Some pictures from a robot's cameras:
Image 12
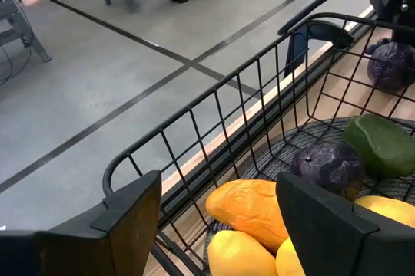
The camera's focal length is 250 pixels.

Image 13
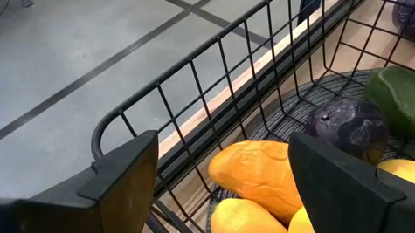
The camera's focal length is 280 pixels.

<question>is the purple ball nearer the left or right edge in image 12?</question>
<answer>Right</answer>
